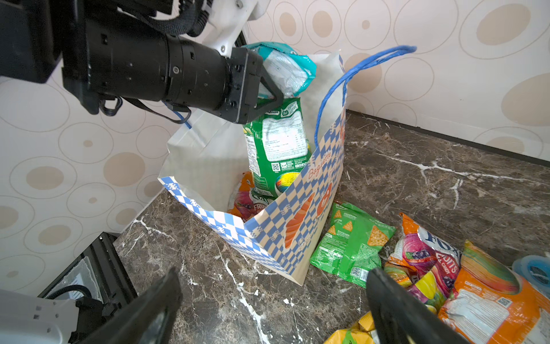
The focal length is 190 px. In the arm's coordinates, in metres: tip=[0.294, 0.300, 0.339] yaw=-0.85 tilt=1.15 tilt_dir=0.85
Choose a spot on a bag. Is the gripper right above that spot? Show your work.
Bag: pixel (205, 166)
Where the gripper would land: (323, 315)
Error right in the picture ~ -0.159 m
Error up in the picture ~ 0.197 m
Picture right, in the arm's axes = (cos(yaw), sin(yaw)) = (cos(-0.85), sin(-0.85)) = (0.660, -0.751)
Picture up, in the arm's axes = (-sin(yaw), cos(yaw)) = (0.751, 0.660)
Move = error right * picture right + error up * picture up = -0.159 * (0.660, -0.751) + 0.197 * (0.751, 0.660) = (0.043, 0.249) m
New position = tip + move = (0.294, 0.300) + (0.043, 0.249) = (0.337, 0.549) m
Distance to move = sqrt(0.043**2 + 0.249**2) = 0.253 m
Lined up (within 0.02 m)? 0.253 >= 0.02, so no
